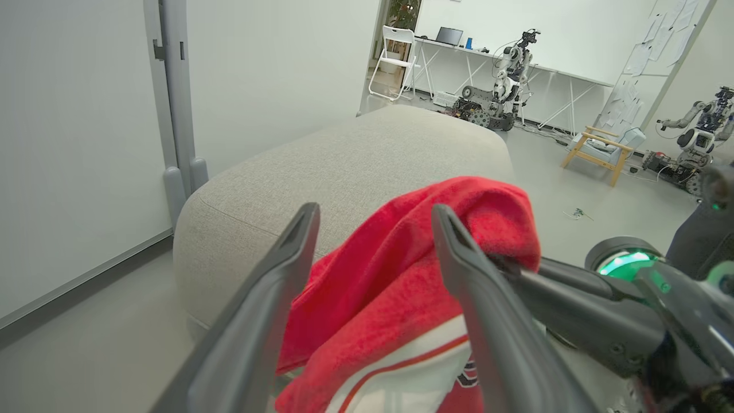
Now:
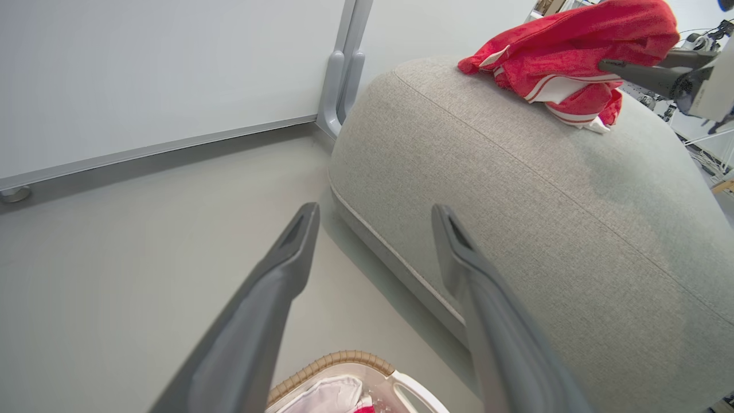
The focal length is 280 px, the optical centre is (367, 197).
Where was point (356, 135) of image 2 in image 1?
[180, 260]
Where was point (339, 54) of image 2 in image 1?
[173, 169]
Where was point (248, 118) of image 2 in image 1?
[86, 261]
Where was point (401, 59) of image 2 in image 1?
[250, 148]
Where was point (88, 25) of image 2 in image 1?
out of view
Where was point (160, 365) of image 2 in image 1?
out of view
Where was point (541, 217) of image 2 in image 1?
hidden
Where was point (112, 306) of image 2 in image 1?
out of view
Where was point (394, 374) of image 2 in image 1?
out of view
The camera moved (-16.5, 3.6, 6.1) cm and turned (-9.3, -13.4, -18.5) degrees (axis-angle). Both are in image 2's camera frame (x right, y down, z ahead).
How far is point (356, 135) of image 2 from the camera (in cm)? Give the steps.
In image 1: (180, 260)
Lens distortion: small
Corrected for the turn = (180, 260) rotated by (9.3, 13.4, 18.5) degrees = (261, 165)
Shift in x = 261 − 356 = -95 px
Pixels from centre = 261 − 367 = -106 px
Depth = (focal length × move right − pixels from centre × move ahead) ÷ shift = (280 × (-16.5) − (-106) × 6.1) ÷ (-95) = (-4620 − (-646.6)) ÷ (-95) = -3973.4 ÷ (-95) = 41.8 cm
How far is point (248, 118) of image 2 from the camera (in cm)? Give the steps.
In image 1: (86, 261)
Lens distortion: too large to triangulate
Estimated depth ≈ 56.3 cm
